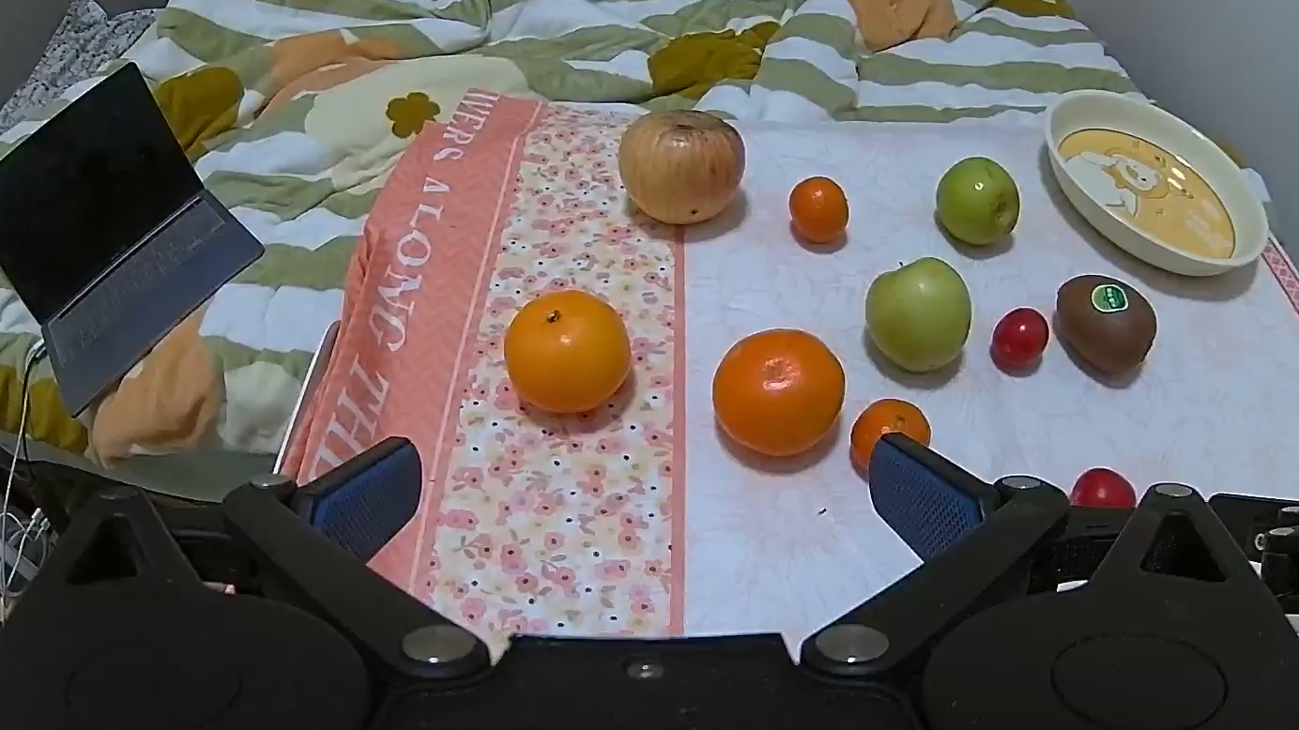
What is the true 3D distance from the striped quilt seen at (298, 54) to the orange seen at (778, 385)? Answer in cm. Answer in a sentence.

From the striped quilt seen at (298, 54) to the orange seen at (778, 385) it is 89.4cm.

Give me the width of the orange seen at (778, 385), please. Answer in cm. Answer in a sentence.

The width across the orange seen at (778, 385) works out to 5.7cm.

